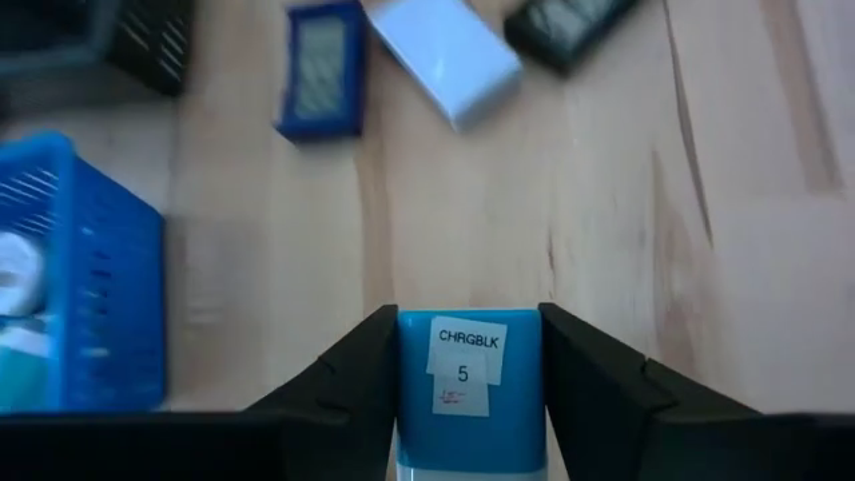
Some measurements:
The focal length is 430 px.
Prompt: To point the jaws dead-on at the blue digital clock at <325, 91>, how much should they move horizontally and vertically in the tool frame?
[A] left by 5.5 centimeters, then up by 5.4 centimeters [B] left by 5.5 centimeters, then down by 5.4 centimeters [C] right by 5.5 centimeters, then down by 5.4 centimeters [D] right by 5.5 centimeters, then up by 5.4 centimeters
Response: A

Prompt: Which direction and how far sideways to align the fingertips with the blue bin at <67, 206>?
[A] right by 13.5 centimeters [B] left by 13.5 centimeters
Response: B

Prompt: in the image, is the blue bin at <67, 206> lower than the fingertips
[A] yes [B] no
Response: B

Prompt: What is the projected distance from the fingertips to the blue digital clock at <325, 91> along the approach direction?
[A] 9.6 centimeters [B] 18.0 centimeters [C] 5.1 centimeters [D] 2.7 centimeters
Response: A

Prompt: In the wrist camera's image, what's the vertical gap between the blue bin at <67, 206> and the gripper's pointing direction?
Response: up by 1.8 centimeters

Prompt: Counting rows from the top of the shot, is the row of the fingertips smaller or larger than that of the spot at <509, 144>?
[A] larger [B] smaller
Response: A

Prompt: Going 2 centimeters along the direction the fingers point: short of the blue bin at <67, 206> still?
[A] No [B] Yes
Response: B

